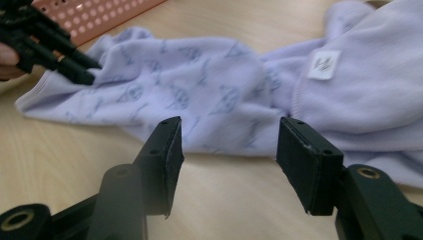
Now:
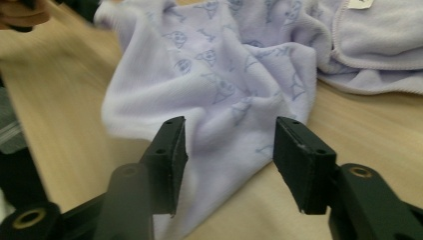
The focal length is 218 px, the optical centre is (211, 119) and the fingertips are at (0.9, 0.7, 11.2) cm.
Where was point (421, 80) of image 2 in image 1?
[389, 163]
